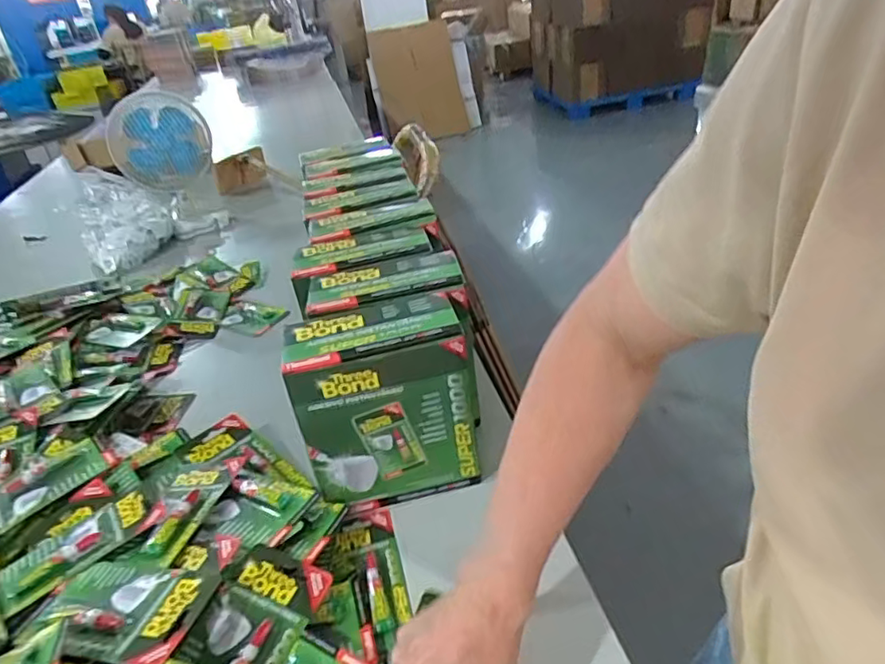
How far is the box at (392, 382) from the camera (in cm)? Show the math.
Edges: (367, 306), (409, 498)
Physical span ≈ 21.1 cm
Span in pixels = √((409 − 367)² + (498 − 306)²) = 197 px
Focal length ≈ 600 px
Distance = focal length × physical span / span in pixels = 600 × 21.1 / 197 = 64.3 cm
